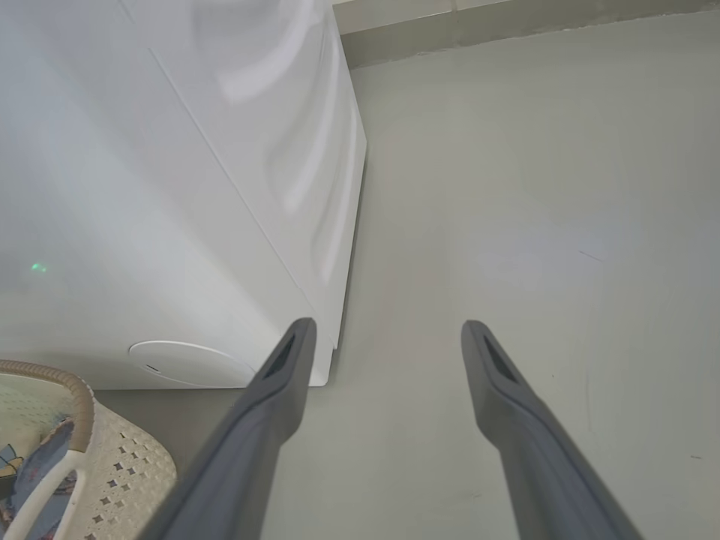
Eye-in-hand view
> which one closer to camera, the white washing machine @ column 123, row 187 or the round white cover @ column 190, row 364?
the white washing machine
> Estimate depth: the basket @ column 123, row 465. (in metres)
0.287m
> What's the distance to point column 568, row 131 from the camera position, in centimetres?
50.6cm
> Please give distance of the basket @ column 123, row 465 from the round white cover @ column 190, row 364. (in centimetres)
8.7cm
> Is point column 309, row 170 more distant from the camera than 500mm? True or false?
false
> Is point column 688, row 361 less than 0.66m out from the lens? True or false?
true
